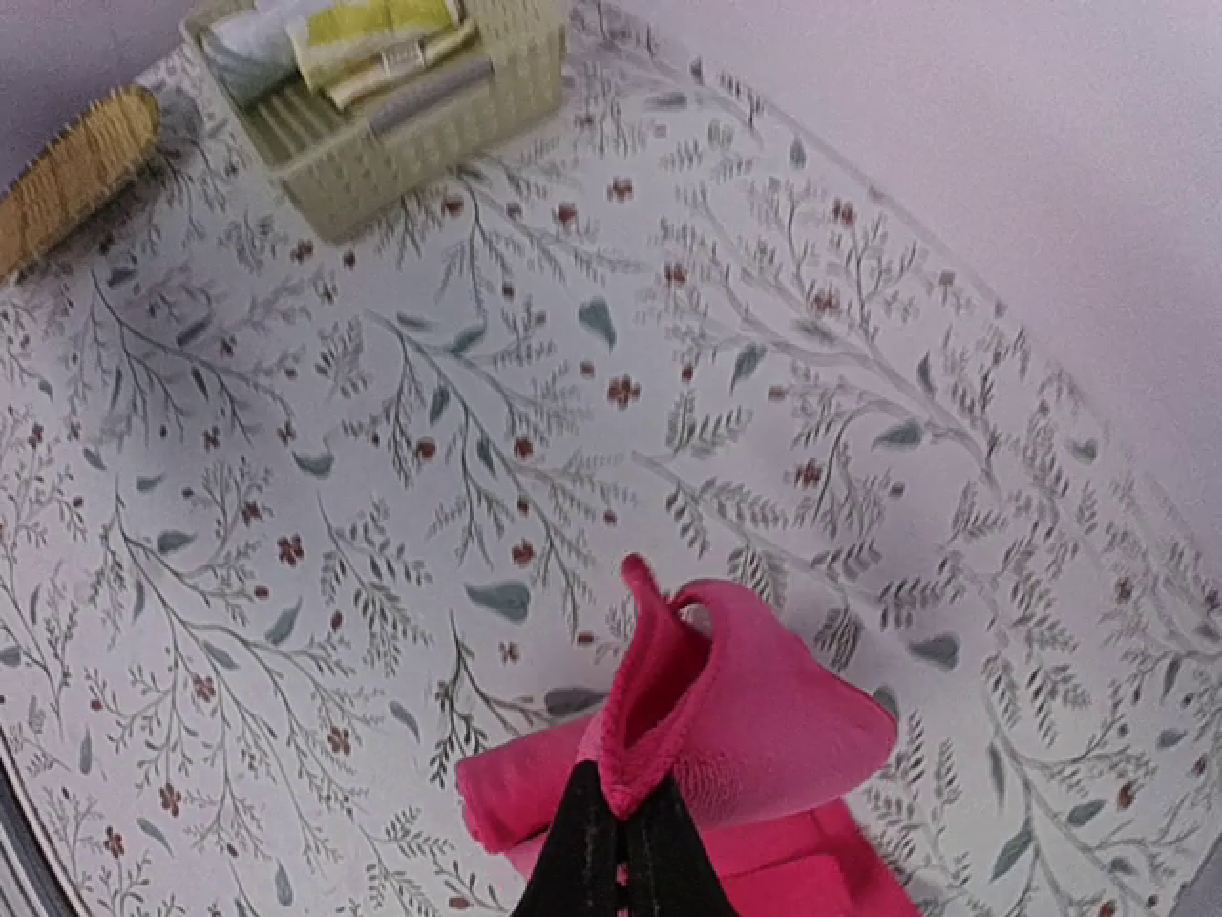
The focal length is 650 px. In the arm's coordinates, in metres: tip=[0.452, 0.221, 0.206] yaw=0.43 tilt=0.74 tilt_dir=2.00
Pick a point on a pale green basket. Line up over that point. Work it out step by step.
Pale green basket: pixel (337, 167)
Going straight down, the gripper lands at: (623, 697)
Offset right in the image ≈ -0.157 m
Offset up in the image ≈ 0.282 m
Image right, in the arm's axes = (cos(yaw), sin(yaw)) = (cos(0.43), sin(0.43)) = (0.909, 0.417)
Image up, in the arm's axes = (-sin(yaw), cos(yaw)) = (-0.417, 0.909)
Move = offset right × image right + offset up × image up = -0.157 × (0.909, 0.417) + 0.282 × (-0.417, 0.909) = (-0.260, 0.191) m
New position = tip + move = (0.452, 0.221) + (-0.260, 0.191) = (0.192, 0.412) m
Distance to move = √((-0.260)² + 0.191²) = 0.323 m
Lined up before moving (within 0.02 m)? 0.323 ≥ 0.02, so no
